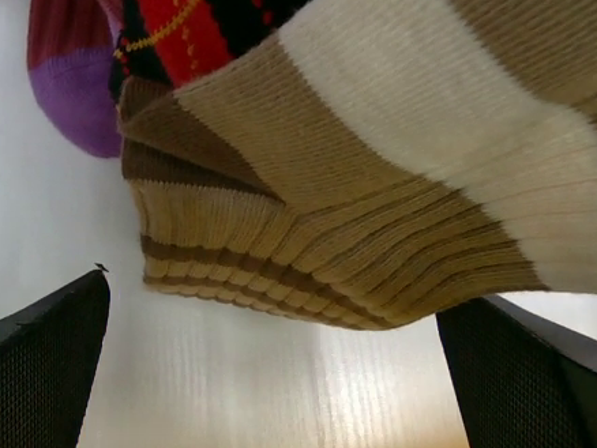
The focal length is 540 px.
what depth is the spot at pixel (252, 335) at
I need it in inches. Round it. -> 9
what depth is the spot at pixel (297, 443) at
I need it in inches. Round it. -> 9
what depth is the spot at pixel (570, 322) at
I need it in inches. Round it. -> 11
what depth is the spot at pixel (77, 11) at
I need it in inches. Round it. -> 9
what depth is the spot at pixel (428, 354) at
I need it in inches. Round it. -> 10
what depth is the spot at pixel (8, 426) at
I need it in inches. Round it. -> 4
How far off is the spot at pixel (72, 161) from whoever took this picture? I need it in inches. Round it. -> 9
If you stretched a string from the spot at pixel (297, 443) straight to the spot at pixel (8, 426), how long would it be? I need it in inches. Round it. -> 6
